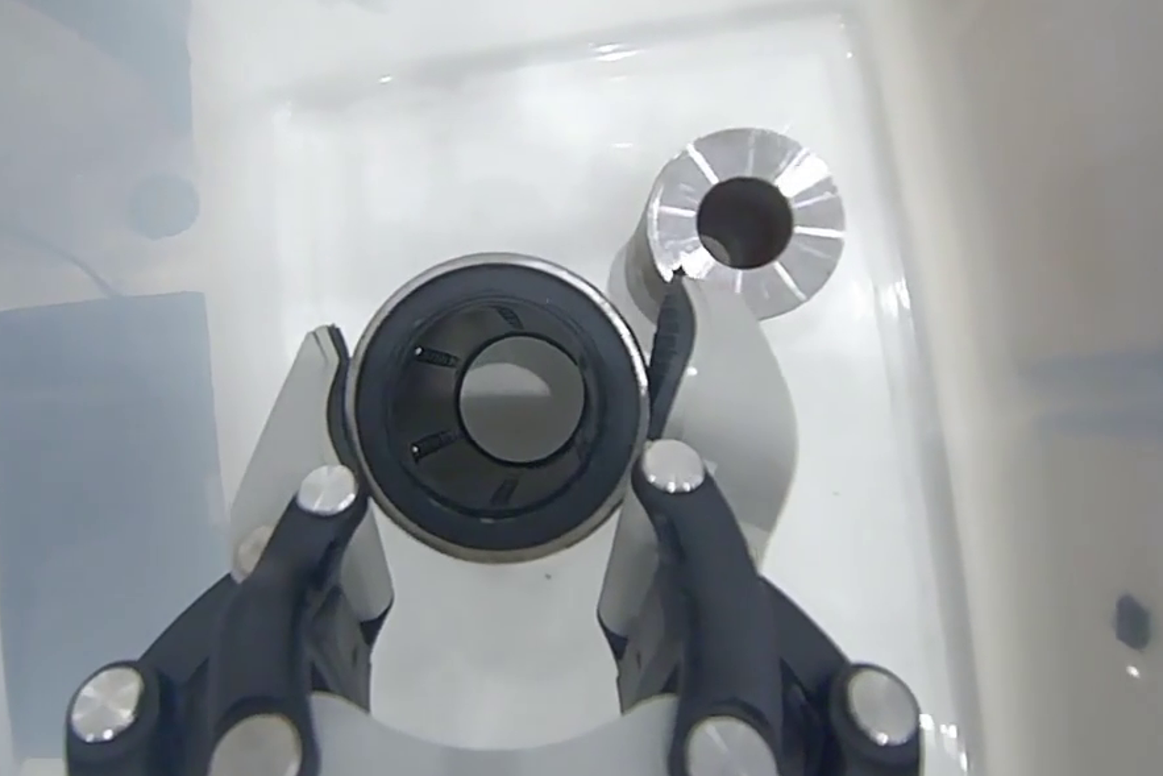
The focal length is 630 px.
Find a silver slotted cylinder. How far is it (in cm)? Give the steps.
Pixel: (748, 212)
Edge pixels: (640, 223), (844, 223)
Apparent size = 844 - 640 = 204 px
Real size: about 3.9 cm
Depth = focal length * real size / apparent size = 630 * 3.9 / 204 = 12.0 cm
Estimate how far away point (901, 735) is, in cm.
6.3
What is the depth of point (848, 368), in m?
0.165
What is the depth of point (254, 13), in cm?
15.0
